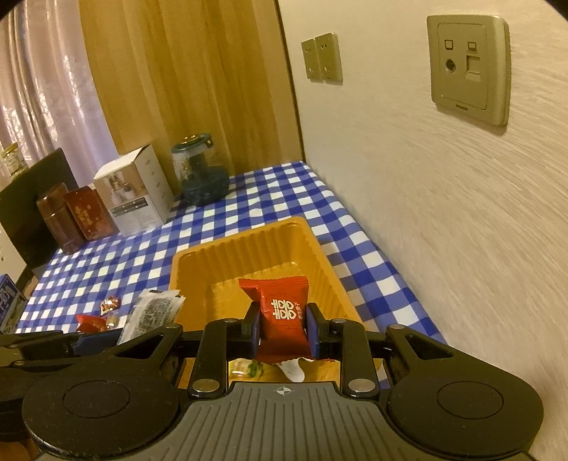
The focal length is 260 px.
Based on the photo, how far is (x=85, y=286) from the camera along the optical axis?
0.484m

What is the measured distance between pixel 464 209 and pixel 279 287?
0.621 feet

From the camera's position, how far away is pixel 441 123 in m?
0.196

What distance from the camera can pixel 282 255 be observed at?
426 millimetres

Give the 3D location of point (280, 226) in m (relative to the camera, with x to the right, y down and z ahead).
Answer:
(-0.003, -0.029, 0.408)

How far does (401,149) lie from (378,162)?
6.8 cm

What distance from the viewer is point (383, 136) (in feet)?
1.011

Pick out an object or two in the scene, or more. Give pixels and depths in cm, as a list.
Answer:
- glossy red candy pouch [280, 312]: 13.1 cm

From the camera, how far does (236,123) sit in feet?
2.129

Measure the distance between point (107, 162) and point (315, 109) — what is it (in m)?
1.422

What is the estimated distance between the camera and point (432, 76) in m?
0.173

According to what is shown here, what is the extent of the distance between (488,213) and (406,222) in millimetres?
149

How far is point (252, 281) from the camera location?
0.148 meters

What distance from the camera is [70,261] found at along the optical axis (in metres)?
0.579

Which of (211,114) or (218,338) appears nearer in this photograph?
(218,338)

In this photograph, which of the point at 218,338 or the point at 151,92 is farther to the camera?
the point at 151,92

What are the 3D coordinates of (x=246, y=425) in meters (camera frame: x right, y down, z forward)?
(-0.007, 0.037, 0.045)
